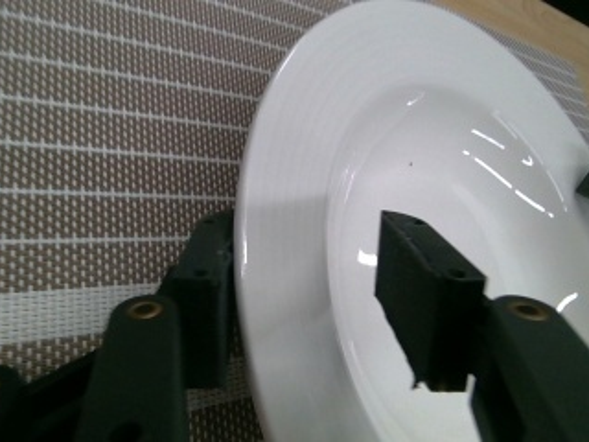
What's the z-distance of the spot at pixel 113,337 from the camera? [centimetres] 5.9 centimetres from the camera.
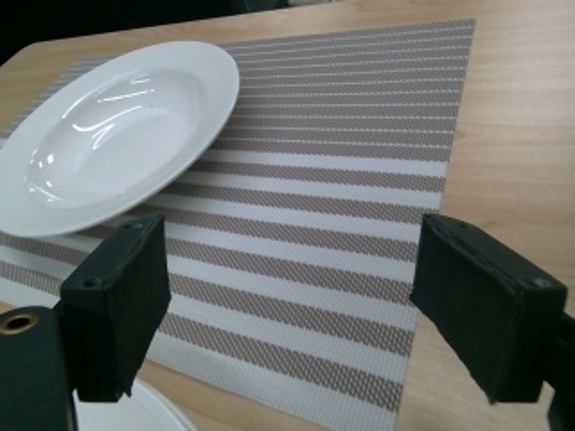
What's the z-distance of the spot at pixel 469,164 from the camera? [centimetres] 22.1 centimetres from the camera.
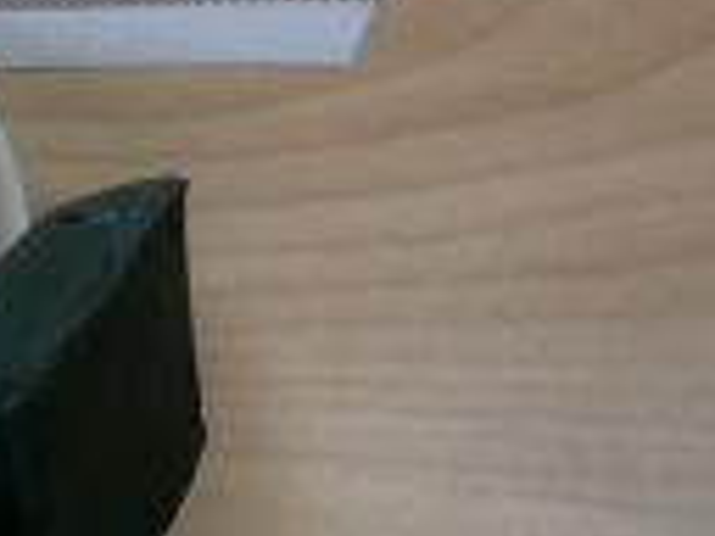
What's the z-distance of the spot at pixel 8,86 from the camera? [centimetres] 24.2 centimetres from the camera.
